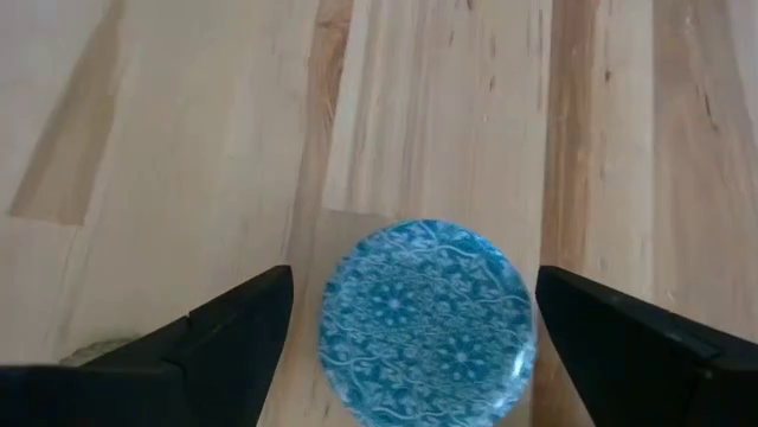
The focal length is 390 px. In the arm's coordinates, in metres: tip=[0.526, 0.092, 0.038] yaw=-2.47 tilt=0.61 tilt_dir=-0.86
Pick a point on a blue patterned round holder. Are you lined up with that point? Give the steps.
Blue patterned round holder: pixel (426, 320)
Going straight down, the gripper lands at: (421, 280)
Gap right in the image ≈ 0.001 m
Gap up in the image ≈ -0.011 m
Image right, in the arm's axes = (cos(yaw), sin(yaw)) = (cos(-2.47), sin(-2.47)) = (-0.783, -0.622)
Image up, in the arm's axes = (-sin(yaw), cos(yaw)) = (0.622, -0.783)
Move = gap right × image right + gap up × image up = 0.001 × (-0.783, -0.622) + (-0.011) × (0.622, -0.783) = (-0.008, 0.008) m
Goal = tip + move = (0.526, 0.092) + (-0.008, 0.008) = (0.518, 0.100) m
Distance to move = √((-0.008)² + 0.008²) = 0.011 m
Lined up (within 0.02 m)? 0.011 < 0.02, so yes
